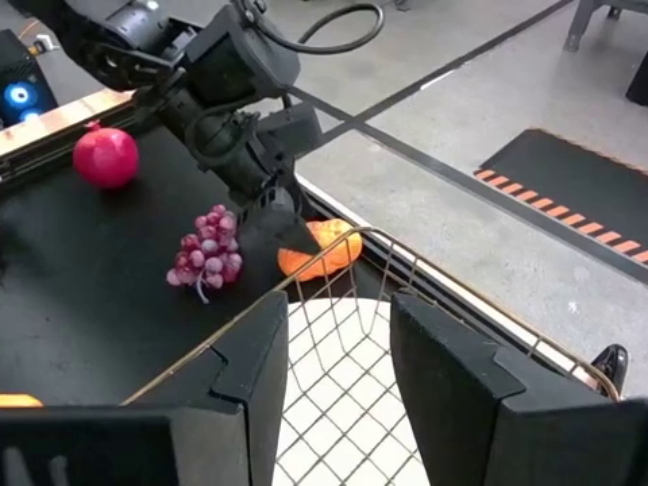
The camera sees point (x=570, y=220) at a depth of 166.2 centimetres.
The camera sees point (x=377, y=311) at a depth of 45.8 centimetres.
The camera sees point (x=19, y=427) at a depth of 3.4 centimetres.
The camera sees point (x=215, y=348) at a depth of 7.5 centimetres.
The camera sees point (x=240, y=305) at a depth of 46.9 centimetres.
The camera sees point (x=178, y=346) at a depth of 43.8 centimetres.
